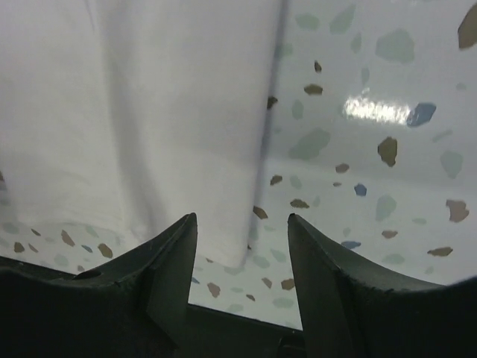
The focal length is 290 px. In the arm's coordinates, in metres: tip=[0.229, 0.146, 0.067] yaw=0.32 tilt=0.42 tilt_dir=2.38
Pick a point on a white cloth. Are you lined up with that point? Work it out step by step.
White cloth: pixel (133, 101)
Spot straight below the gripper: (260, 168)
Gap right in the image ≈ -0.086 m
Gap up in the image ≈ 0.042 m
Image right, in the arm's axes = (cos(yaw), sin(yaw)) = (cos(0.32), sin(0.32)) = (0.949, 0.315)
Image up, in the arm's axes = (-sin(yaw), cos(yaw)) = (-0.315, 0.949)
Move = gap right * image right + gap up * image up = -0.086 * (0.949, 0.315) + 0.042 * (-0.315, 0.949) = (-0.095, 0.013) m
Target = tip + move = (0.229, 0.146) + (-0.095, 0.013) = (0.134, 0.159) m
Length of the move = sqrt((-0.095)^2 + 0.013^2) = 0.096 m
Lined up (within 0.02 m)? 0.096 >= 0.02, so no
